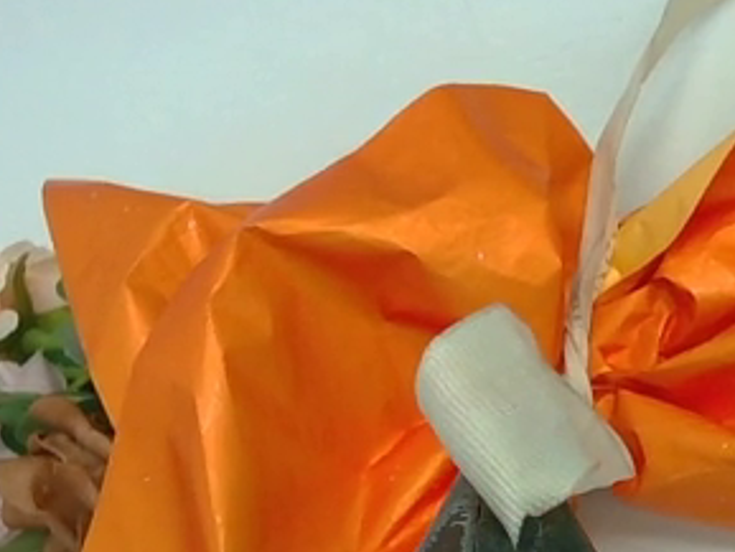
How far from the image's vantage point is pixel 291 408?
26.7 cm

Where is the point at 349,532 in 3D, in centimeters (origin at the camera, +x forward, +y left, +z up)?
(26.7, 0.5, -6.9)

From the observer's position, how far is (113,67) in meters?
0.48

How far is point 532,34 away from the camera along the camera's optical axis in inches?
15.06

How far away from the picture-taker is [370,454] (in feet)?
0.92

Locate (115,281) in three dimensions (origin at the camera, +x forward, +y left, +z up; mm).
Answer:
(303, 71, -2)

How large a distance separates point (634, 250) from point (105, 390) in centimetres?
15.2

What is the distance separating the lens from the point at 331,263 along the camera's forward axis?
0.27 meters

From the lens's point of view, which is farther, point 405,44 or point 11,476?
point 405,44

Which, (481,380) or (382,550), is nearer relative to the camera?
(481,380)

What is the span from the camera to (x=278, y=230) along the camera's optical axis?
0.27 meters

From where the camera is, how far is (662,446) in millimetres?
241

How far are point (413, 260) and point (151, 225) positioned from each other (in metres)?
0.09

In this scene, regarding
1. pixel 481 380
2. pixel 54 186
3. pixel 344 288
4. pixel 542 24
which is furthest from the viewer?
pixel 542 24

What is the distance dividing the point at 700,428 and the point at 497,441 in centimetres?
13.1

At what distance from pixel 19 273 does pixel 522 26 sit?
0.693 feet

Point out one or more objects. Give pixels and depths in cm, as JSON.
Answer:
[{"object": "folded ribbon", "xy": [515, 420], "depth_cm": 12.6}]

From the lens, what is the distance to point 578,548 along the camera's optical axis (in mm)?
106
